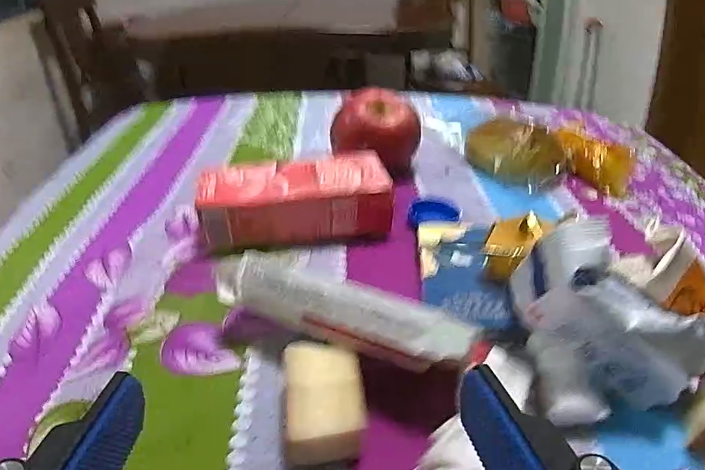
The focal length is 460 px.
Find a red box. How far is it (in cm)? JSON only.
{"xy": [293, 205], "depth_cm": 29.7}
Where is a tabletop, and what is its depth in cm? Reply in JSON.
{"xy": [166, 459], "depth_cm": 18.3}
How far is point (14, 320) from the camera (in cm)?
25.5
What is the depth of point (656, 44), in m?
1.48
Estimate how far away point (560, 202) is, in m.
0.35
